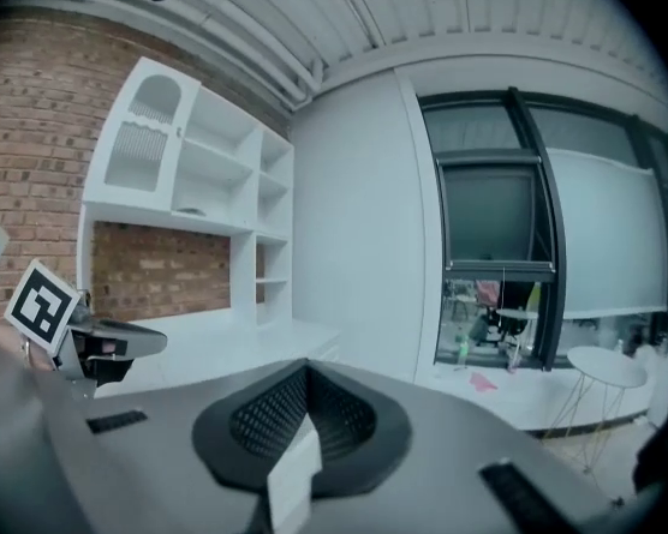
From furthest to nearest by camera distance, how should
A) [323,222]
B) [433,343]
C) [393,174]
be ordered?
[323,222] → [393,174] → [433,343]

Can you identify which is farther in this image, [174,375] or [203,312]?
[203,312]

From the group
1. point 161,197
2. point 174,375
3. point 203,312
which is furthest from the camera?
point 203,312

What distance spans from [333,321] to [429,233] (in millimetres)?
814

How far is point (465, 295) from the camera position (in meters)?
1.14

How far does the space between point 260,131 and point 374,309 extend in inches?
48.30

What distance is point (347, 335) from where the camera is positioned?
115.8 centimetres

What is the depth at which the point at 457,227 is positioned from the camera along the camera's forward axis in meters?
1.19

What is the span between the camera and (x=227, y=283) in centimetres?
97.7

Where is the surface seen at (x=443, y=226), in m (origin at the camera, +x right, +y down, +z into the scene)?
(0.763, -0.283, 1.161)

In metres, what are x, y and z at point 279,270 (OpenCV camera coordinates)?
(-0.337, 0.021, 1.081)

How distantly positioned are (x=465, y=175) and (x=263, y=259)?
1.58 m

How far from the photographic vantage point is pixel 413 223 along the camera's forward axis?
3.329 feet

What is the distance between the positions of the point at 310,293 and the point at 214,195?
0.88 m

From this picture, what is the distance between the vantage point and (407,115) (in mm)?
1005

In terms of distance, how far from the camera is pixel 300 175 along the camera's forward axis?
53.00 inches

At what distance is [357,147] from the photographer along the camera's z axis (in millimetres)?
1156

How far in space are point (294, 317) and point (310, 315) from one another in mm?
142

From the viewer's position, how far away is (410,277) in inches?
40.13

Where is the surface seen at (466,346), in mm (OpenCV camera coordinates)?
(897, 516, 1024)

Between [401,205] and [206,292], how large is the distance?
1236mm

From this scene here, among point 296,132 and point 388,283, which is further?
point 296,132

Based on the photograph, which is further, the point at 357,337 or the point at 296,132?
the point at 296,132
